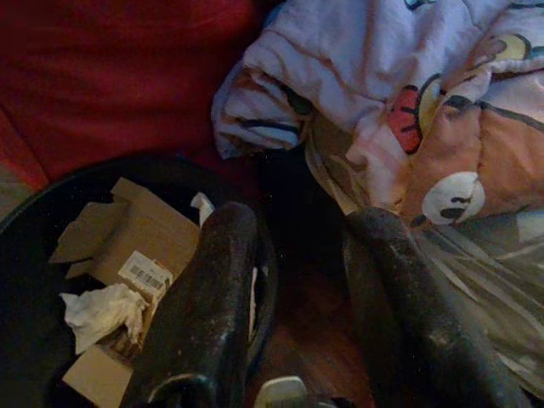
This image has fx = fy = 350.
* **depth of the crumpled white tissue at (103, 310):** 42.5cm.
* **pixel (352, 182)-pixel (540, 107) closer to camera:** Pixel (540, 107).
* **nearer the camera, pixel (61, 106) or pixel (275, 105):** Pixel (61, 106).
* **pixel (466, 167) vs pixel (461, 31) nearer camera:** Pixel (466, 167).
